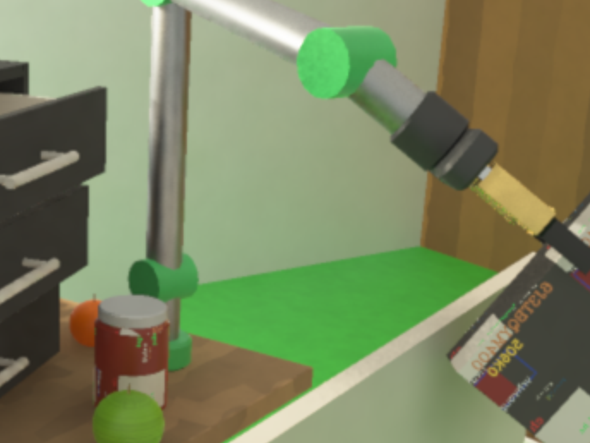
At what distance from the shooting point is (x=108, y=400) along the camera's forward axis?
1.14 m

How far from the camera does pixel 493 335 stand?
982mm

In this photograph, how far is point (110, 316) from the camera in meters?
1.22

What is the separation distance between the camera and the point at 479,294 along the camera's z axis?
112.3 centimetres

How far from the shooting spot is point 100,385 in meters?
1.25

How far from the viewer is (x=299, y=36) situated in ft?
3.38

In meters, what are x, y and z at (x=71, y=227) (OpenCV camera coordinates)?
(-0.255, 0.007, 1.295)

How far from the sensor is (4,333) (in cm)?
123.7

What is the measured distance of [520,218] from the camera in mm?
948

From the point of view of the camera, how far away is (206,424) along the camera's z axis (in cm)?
125.4
